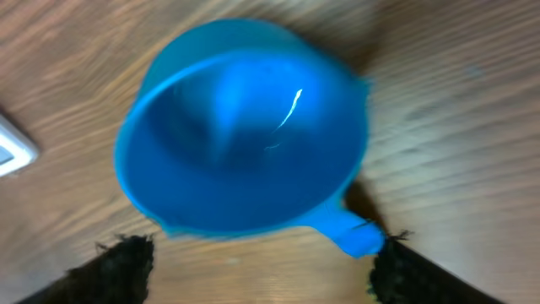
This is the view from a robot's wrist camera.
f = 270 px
Measured sideways from the fingers, the position of the small white square kitchen scale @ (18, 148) is 183 millimeters left.
Along the tool axis, the small white square kitchen scale sits beyond the tool tip by 108 millimeters.
